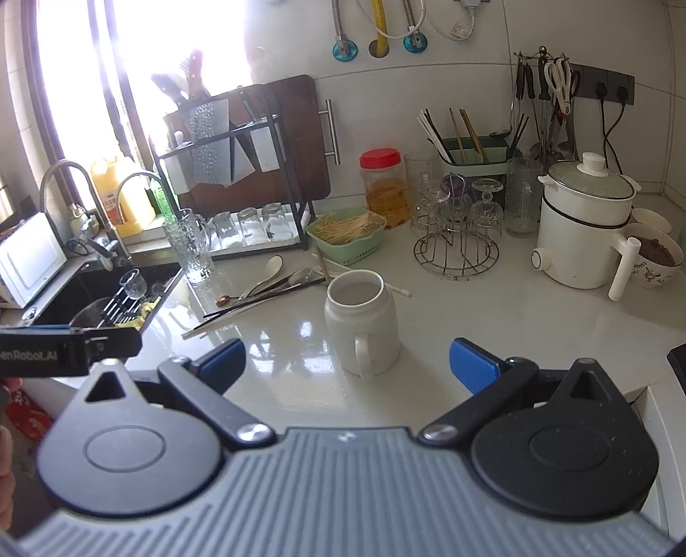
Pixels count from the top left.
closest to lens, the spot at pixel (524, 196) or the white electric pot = white electric pot
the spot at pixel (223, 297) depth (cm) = 62.1
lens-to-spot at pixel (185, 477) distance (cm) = 3.9
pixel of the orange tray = No orange tray in this image.
